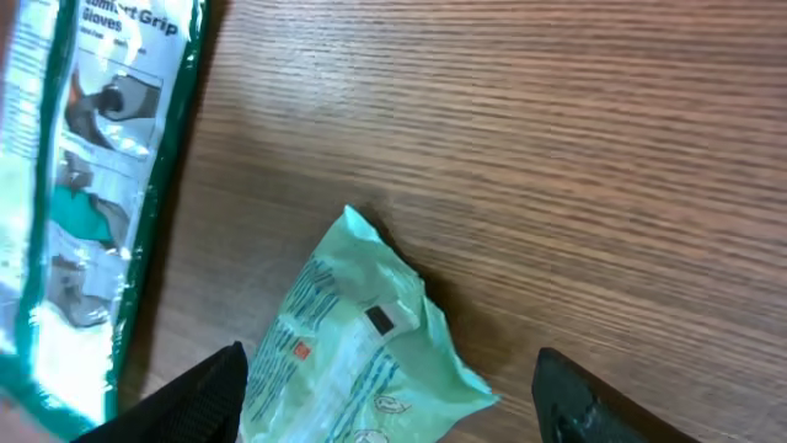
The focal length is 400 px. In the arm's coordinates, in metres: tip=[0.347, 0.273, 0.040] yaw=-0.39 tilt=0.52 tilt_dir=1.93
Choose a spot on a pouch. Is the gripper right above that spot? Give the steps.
Pouch: at (358, 357)
Spot straight below the gripper: (428, 325)
Gap right in the image ≈ -0.020 m
Gap up in the image ≈ -0.010 m
Image right, in the arm's axes = (cos(yaw), sin(yaw)) = (cos(-0.39), sin(-0.39)) = (0.925, -0.380)
Image up, in the arm's axes = (-sin(yaw), cos(yaw)) = (0.380, 0.925)
Move = gap right × image right + gap up × image up = -0.020 × (0.925, -0.380) + (-0.010) × (0.380, 0.925) = (-0.022, -0.002) m
New position = tip + move = (0.347, 0.273) + (-0.022, -0.002) = (0.325, 0.271) m
Length of the move = √((-0.022)² + (-0.002)²) = 0.022 m
Lined up (within 0.02 m)? 0.022 ≥ 0.02, so no
